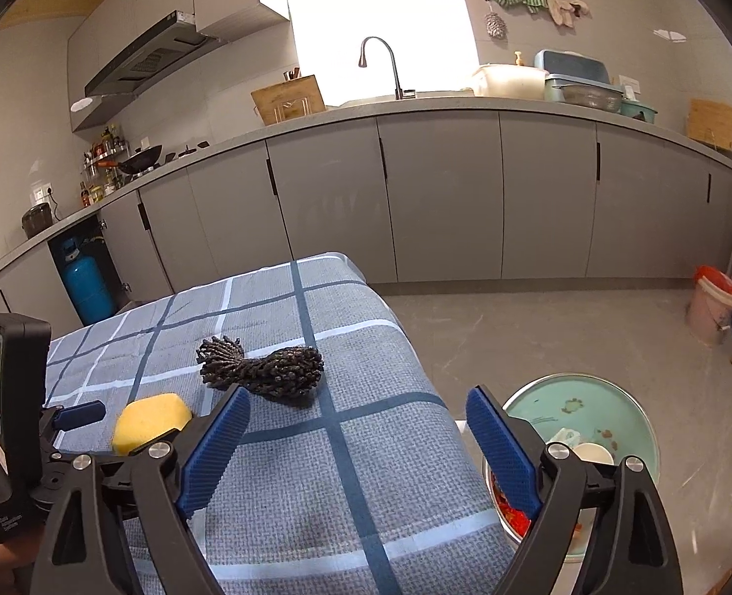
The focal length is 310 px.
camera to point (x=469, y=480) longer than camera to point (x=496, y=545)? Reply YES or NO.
YES

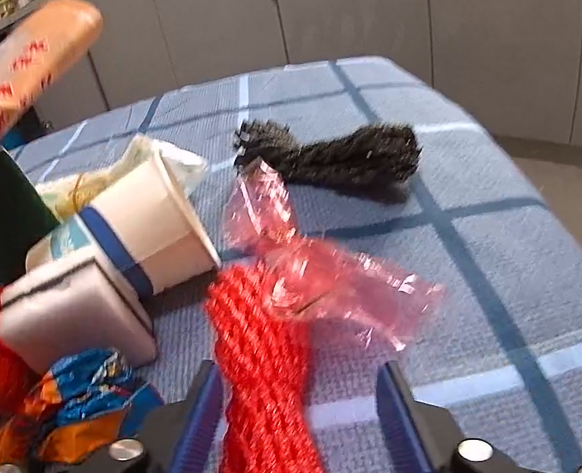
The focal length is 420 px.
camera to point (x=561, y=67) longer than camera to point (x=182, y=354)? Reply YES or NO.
YES

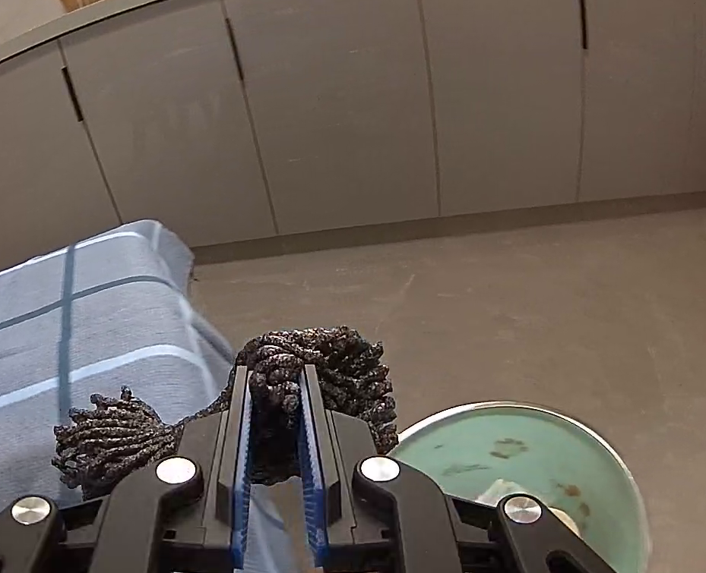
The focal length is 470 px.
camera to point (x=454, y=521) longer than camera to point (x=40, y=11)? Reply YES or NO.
NO

